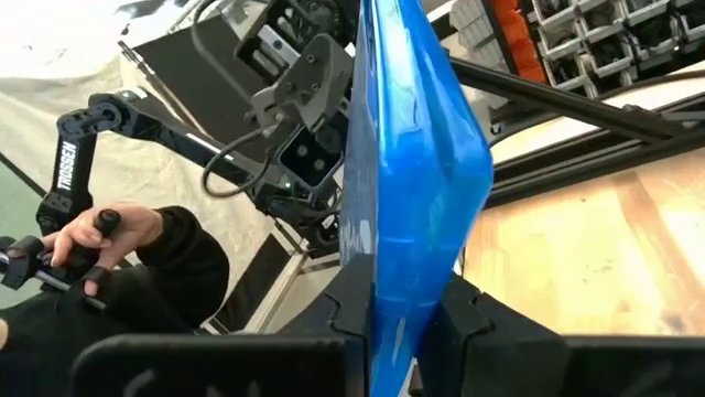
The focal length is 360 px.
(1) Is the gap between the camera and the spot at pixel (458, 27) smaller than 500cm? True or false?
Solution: True.
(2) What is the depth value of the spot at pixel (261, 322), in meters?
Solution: About 2.247m.
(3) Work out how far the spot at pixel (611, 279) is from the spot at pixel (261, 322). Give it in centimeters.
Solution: About 221.9cm.
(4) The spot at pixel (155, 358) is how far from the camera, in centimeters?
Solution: About 3.6cm.
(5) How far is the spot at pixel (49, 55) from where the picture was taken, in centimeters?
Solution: About 169.8cm.
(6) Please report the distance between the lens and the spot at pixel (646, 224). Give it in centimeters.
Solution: About 31.8cm.
